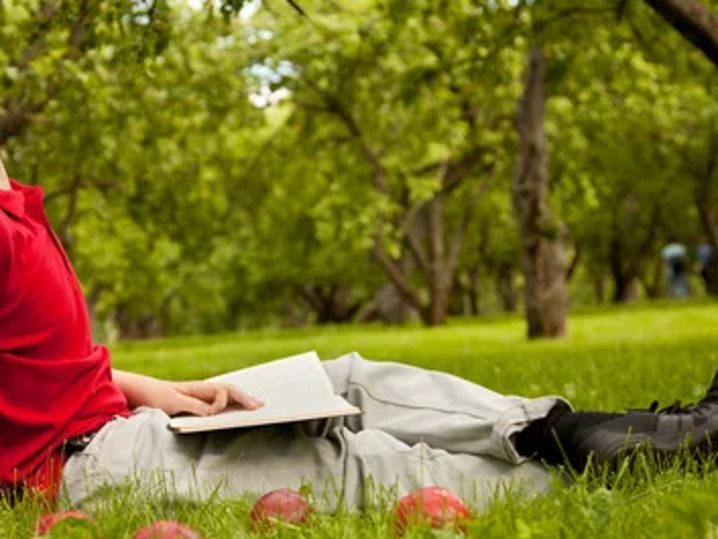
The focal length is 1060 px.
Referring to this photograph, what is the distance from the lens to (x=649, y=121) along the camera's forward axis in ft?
95.7

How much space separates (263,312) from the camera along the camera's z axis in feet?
166

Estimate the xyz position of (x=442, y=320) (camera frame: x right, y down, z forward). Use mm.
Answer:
(1909, 1176, 24575)

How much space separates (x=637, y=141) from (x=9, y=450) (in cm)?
3101

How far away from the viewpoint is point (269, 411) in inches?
129

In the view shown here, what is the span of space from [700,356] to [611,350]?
1.75 m

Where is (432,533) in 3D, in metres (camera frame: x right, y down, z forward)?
(0.18, 0.65, 2.61)

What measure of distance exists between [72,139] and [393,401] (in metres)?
14.8

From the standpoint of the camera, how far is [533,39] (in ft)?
37.8

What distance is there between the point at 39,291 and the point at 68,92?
989cm

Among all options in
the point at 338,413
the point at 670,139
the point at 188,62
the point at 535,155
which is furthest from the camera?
the point at 670,139

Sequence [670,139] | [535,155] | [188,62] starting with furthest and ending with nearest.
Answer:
[670,139], [188,62], [535,155]

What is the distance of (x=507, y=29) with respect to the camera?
1072 centimetres

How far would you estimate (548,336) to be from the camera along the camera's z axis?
14741mm

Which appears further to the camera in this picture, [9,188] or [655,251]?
[655,251]

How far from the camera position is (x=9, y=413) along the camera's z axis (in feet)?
10.4

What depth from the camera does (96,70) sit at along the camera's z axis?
12532 mm

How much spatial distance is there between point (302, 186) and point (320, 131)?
3.98 m

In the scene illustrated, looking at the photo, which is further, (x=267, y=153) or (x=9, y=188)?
(x=267, y=153)

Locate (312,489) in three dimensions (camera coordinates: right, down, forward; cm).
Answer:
(-14, 67, 320)

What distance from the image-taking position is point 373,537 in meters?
2.67

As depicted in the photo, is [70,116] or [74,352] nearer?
[74,352]

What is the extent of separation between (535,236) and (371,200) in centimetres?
875
